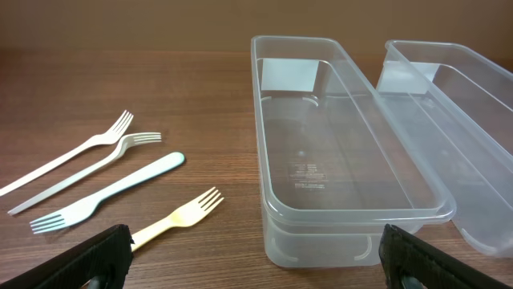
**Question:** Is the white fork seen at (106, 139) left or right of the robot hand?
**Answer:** Left.

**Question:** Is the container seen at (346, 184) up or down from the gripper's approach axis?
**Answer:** Down.

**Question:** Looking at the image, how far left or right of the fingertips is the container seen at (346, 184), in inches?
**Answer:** Right: 4.2 inches.

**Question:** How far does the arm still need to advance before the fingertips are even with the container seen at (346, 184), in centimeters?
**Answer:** About 18.9 centimeters.

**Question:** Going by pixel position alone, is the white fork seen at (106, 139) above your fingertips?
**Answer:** Yes.

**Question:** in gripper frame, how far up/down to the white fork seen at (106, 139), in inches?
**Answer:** Down: 2.7 inches.

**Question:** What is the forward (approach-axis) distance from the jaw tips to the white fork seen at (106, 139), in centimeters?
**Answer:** About 23.6 centimeters.

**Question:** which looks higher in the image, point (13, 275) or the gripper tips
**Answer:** The gripper tips.

